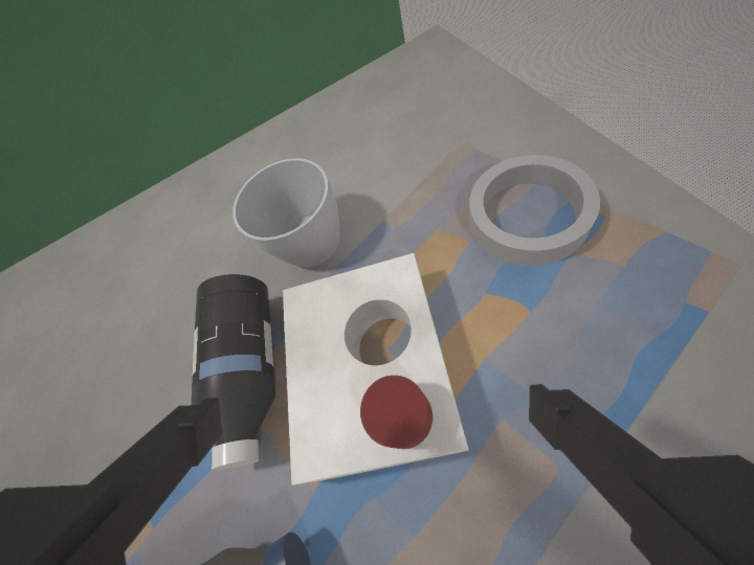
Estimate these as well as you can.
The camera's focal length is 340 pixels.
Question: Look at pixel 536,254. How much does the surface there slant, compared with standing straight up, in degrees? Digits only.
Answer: 2

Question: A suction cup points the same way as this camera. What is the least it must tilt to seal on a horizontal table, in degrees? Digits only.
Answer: 30

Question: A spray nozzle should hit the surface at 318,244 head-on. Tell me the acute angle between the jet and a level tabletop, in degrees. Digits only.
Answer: 11

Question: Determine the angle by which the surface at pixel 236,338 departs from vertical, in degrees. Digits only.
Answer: 55

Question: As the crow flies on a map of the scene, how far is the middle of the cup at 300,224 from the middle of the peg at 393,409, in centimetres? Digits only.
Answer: 19.6

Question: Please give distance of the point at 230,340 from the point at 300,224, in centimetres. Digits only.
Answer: 14.8

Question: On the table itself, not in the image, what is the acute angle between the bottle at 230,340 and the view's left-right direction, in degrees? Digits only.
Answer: 77

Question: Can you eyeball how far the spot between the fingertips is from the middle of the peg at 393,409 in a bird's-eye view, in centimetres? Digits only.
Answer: 1.3

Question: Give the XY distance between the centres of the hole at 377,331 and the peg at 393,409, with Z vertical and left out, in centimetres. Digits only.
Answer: 5.9

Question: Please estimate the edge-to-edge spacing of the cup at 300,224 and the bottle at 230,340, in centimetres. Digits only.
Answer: 2.4

